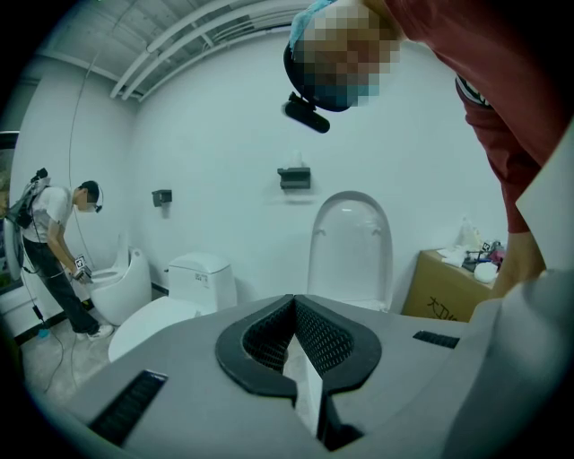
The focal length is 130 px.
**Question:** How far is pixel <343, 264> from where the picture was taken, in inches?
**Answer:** 22 inches or so.

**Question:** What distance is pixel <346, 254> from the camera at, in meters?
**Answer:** I'd say 0.56 meters.

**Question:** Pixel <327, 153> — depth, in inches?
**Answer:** Estimated at 27 inches.

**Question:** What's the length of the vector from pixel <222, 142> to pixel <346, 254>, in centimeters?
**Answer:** Close to 99 centimeters.

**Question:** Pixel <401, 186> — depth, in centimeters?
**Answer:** Maybe 64 centimeters.

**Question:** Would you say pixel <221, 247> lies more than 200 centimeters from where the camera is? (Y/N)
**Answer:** N.

